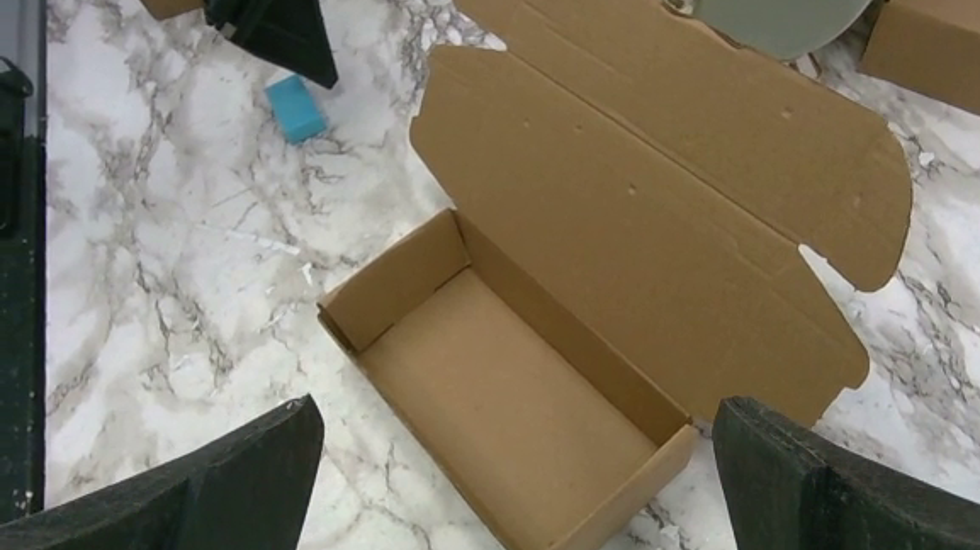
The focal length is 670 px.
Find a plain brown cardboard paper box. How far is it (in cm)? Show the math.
Pixel: (636, 167)
Edges: (479, 515), (731, 47)
Span in pixels = √((731 − 479)² + (515 − 47)²) = 532 px
Real span ≈ 23.3 cm
Depth = focal length × real span / span in pixels = 670 × 23.3 / 532 = 29.3 cm
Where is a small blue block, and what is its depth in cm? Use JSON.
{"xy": [296, 111], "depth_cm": 48.9}
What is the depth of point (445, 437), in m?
0.358
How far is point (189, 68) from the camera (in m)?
0.559
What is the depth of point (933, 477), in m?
0.316
